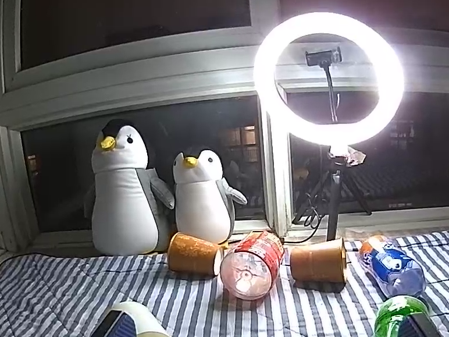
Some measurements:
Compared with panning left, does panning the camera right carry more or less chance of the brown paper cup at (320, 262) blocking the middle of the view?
more
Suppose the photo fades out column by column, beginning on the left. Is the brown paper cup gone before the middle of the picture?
no
